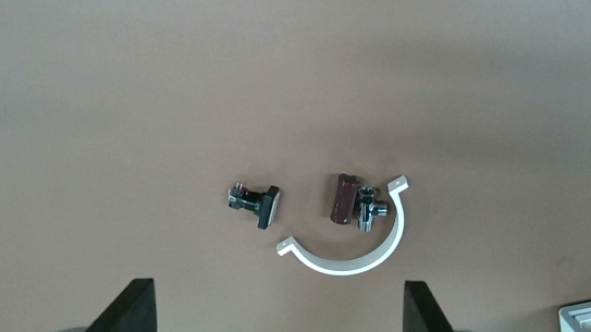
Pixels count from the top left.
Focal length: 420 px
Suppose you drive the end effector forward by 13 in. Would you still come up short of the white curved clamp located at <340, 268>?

Yes

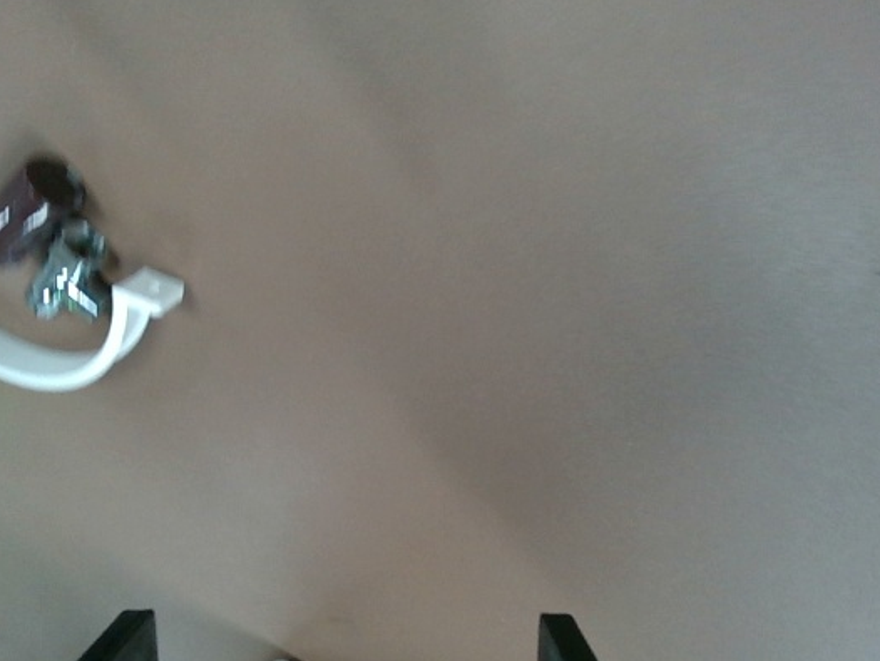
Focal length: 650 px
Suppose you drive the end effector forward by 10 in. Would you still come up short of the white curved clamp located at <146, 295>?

No

